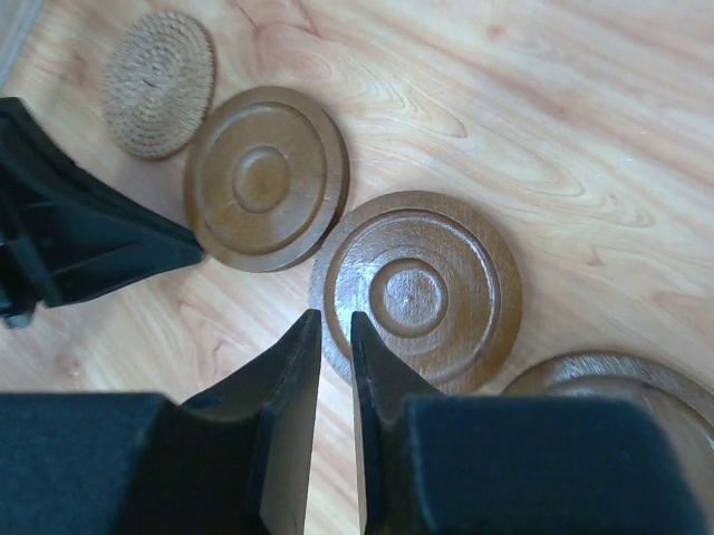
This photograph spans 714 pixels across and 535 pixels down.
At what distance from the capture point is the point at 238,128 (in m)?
0.262

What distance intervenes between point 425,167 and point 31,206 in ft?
0.645

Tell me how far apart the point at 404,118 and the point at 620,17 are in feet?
0.353

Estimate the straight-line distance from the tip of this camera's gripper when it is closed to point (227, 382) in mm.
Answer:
67

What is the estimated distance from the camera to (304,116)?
0.802 ft

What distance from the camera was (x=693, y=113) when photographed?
0.186 meters

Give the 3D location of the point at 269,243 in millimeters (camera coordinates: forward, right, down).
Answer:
(250, -49, -12)

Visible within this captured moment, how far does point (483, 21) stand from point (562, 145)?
0.250 feet

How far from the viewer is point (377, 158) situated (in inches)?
9.37

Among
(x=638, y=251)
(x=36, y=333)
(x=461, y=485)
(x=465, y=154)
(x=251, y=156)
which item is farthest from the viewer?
(x=36, y=333)

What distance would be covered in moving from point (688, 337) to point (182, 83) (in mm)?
314

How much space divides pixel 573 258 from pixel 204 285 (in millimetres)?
214

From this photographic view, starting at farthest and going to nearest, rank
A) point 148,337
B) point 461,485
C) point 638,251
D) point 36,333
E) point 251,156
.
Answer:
1. point 36,333
2. point 148,337
3. point 251,156
4. point 638,251
5. point 461,485

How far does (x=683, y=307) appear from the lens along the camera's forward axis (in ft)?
0.608

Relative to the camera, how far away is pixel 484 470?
0.098 feet

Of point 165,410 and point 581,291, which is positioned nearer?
point 165,410

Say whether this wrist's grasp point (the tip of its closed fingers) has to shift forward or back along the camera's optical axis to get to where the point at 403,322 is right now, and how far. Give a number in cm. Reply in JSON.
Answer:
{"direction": "forward", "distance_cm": 7.5}

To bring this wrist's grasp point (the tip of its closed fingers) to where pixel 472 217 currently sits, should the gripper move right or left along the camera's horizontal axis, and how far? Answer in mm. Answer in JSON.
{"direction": "right", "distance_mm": 64}

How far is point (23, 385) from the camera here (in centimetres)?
34.2

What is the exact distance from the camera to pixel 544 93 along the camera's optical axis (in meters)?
0.207

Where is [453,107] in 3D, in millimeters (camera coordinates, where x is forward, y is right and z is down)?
(223, 51, -81)

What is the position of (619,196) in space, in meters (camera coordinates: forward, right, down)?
(0.195, 0.121, -0.031)

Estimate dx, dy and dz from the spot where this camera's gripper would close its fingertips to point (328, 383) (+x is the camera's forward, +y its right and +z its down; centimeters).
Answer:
(9.7, -0.8, 4.8)

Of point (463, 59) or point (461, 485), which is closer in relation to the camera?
point (461, 485)

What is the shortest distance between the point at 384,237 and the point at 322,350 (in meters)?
0.070

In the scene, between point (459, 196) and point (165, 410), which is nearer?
point (165, 410)

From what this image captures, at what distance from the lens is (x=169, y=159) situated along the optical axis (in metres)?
0.293
